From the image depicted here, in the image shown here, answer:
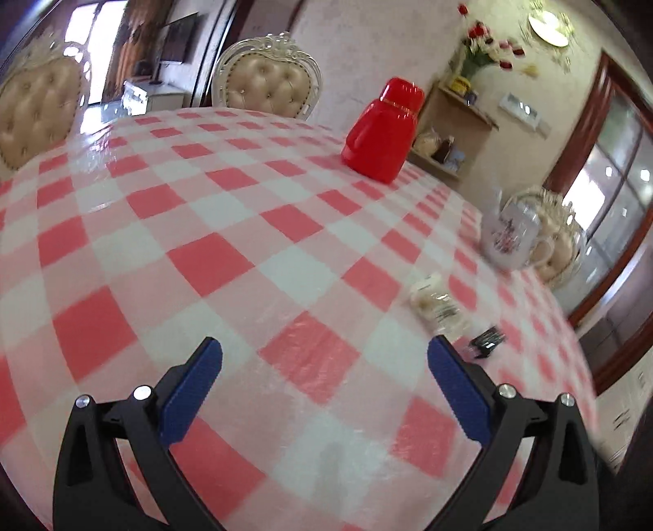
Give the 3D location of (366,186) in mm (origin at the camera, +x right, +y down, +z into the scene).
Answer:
(79, -161, 468)

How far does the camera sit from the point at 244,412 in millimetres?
123

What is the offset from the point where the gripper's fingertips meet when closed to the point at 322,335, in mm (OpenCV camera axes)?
(-3, 16, 56)

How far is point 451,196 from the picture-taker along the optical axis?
74.5 centimetres

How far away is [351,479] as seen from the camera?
0.112 meters

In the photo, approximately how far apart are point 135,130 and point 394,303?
53.4cm

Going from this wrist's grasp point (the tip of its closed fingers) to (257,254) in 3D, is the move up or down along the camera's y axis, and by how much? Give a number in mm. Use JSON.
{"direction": "up", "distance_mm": 48}

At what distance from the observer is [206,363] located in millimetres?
94

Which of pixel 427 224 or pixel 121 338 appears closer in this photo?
pixel 121 338

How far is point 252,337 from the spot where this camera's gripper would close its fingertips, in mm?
60

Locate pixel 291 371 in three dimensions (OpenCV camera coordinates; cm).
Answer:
(-2.3, 6.7, 15.6)

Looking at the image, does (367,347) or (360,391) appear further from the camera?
(367,347)

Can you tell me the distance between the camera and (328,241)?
279mm

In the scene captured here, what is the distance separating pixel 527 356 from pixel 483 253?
263mm

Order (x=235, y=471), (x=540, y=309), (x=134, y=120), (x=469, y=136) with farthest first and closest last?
(x=469, y=136) → (x=540, y=309) → (x=134, y=120) → (x=235, y=471)

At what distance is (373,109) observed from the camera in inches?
17.14

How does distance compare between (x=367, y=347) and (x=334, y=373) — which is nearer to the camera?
(x=334, y=373)

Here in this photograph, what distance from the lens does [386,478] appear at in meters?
0.117

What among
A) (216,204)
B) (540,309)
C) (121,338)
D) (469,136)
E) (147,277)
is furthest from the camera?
(469,136)

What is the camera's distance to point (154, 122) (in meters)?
0.373

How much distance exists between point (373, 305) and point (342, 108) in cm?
126.4

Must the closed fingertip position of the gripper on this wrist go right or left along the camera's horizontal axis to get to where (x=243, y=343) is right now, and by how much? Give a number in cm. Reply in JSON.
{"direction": "left", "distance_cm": 5.4}

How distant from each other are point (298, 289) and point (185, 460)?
157 millimetres

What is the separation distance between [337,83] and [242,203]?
124.6cm

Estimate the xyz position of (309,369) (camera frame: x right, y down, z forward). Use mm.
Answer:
(-11, 68, 161)

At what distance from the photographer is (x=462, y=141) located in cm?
108.3

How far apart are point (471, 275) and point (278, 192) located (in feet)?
1.086
